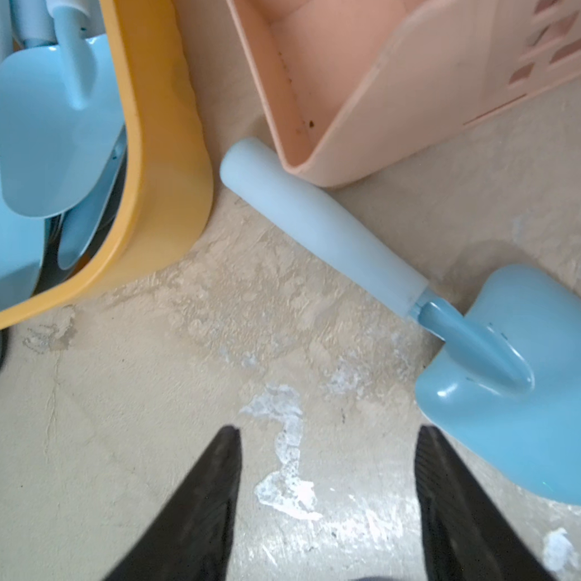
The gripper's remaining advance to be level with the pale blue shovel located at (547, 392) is 1.4 inches.
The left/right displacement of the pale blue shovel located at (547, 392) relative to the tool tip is 3.1 inches right.
